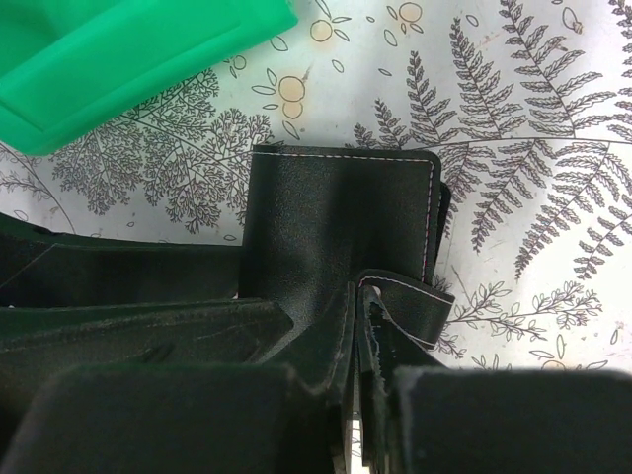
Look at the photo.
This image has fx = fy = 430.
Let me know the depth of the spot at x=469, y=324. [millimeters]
~162 mm
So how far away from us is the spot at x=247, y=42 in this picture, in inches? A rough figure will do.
~6 in
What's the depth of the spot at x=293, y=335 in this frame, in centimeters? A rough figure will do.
~17 cm
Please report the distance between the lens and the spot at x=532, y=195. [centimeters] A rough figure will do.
~15 cm
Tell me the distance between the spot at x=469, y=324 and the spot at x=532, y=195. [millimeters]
~55 mm
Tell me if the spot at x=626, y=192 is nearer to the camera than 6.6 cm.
No
